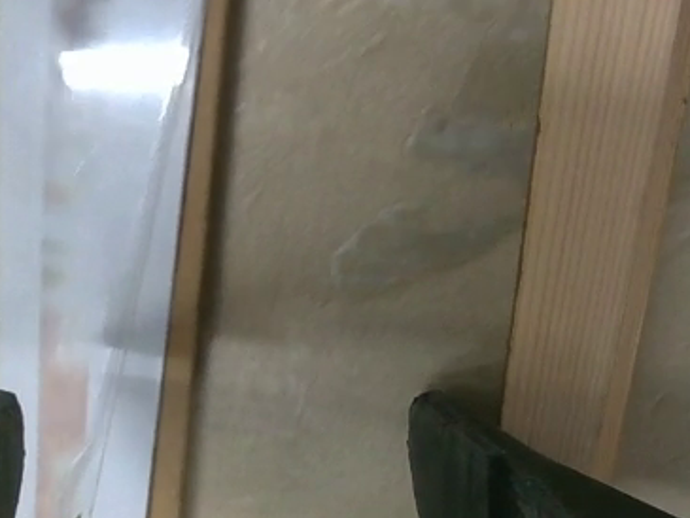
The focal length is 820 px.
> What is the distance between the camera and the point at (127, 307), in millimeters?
155mm
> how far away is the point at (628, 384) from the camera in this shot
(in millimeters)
144mm
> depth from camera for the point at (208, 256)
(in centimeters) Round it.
15cm
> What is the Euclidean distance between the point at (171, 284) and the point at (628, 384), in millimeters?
82mm
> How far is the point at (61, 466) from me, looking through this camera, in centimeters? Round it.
17cm
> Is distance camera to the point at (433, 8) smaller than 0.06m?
No
